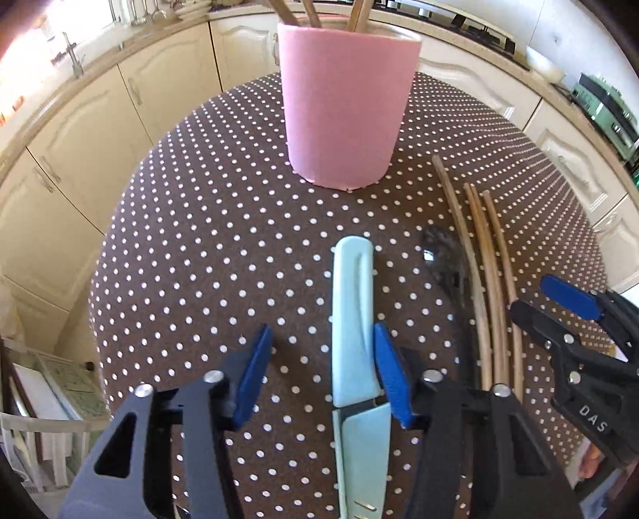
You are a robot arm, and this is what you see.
| farther from lens, the point at column 514, row 146 or the point at column 272, row 381 | the point at column 514, row 146 |
| farther from lens, the point at column 324, row 282 or the point at column 160, row 89 | the point at column 160, row 89 |
| farther from lens, the point at column 449, row 300 or the point at column 186, row 91 | the point at column 186, row 91 |
